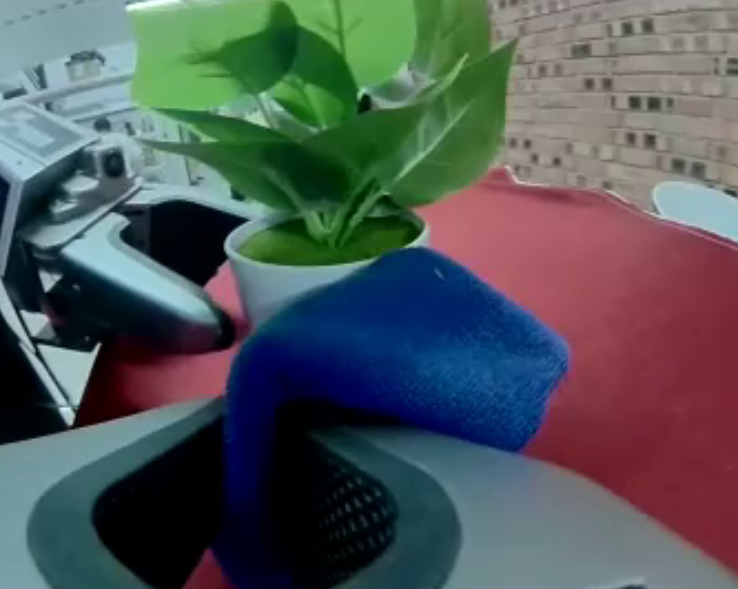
How far from the camera would you say pixel x=83, y=162 is? [cm]

15.7

How far from the camera would you say pixel x=9, y=222 is? [cm]

11.6

How far from the camera would you say pixel x=515, y=156 is? [cm]

181.9

How far from the camera would you say pixel x=526, y=21 is? [cm]

137.7

How far from the camera would you say pixel x=154, y=293 is? [cm]

14.6

